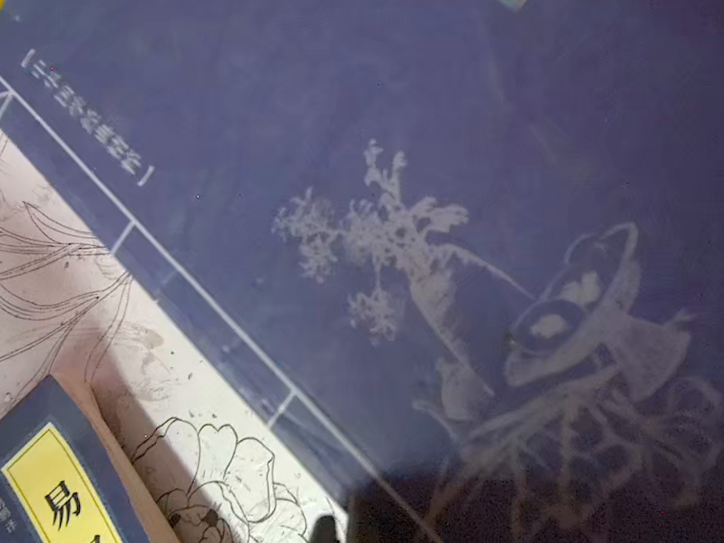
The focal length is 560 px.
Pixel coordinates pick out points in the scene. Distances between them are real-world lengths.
Distance of the spot at pixel 298,369 relative to the spot at pixel 193,289?
Answer: 0.028 meters
What is the true 3D distance from the spot at pixel 60,31 to the spot at pixel 97,295?
A: 0.199 meters
B: 0.326 meters
Answer: A: 0.199 meters
i need the depth for the spot at pixel 7,201
A: 0.576 meters
B: 0.326 meters
C: 1.017 meters
D: 1.795 meters
Answer: B: 0.326 meters
In this picture, how far from the camera is the spot at pixel 434,281?
A: 0.099 meters
B: 0.044 meters
C: 0.066 meters
Answer: A: 0.099 meters
how far away is the spot at pixel 60,31 from the camera in this shot
A: 0.245 meters
B: 0.129 meters
C: 0.068 meters
Answer: B: 0.129 meters
Please tell me the depth of the spot at pixel 97,295 as seen from the camera.
A: 0.599 meters
B: 0.425 meters
C: 0.843 meters
D: 0.302 meters
Answer: D: 0.302 meters
